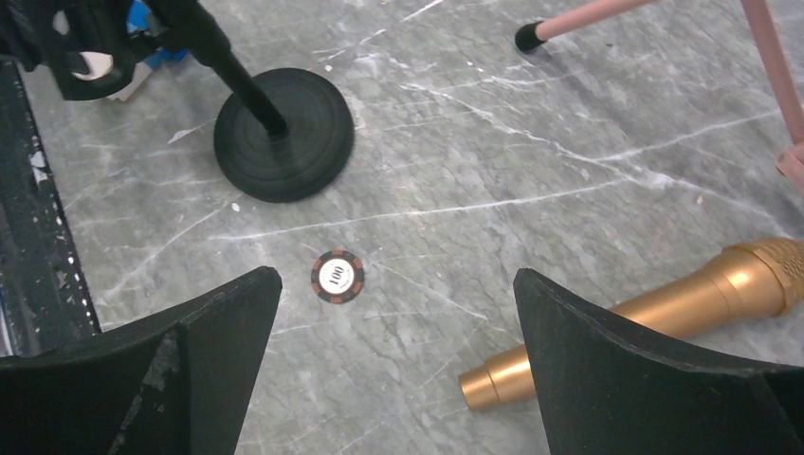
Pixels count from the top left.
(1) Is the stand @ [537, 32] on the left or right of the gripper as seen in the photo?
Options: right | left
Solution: right
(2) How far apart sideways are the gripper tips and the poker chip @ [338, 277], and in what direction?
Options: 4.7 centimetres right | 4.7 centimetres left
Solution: 4.7 centimetres left
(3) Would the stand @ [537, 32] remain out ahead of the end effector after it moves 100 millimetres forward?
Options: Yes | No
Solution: Yes
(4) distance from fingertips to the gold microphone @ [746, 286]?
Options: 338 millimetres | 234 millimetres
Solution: 234 millimetres
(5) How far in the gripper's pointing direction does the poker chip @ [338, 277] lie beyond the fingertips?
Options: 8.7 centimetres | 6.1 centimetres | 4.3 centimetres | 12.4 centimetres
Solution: 8.7 centimetres
